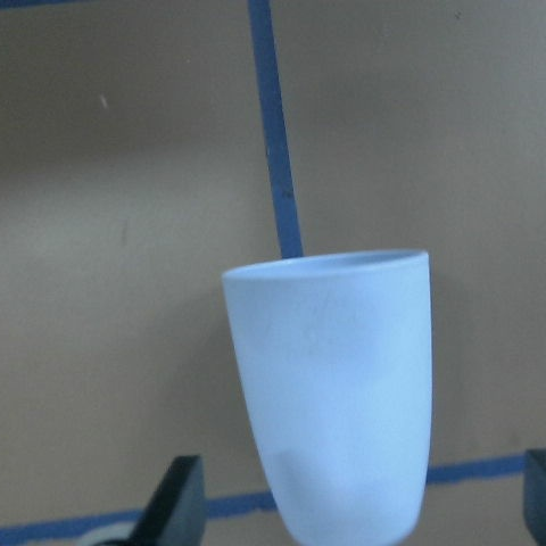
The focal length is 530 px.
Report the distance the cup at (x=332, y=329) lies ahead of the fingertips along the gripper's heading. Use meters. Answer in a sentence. The gripper's remaining advance to be level with the cup at (x=332, y=329) is 0.008 meters.
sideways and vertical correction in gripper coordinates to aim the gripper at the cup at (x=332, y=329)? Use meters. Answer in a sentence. It's 0.008 meters to the left and 0.040 meters up in the gripper's frame.
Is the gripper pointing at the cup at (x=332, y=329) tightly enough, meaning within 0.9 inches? no
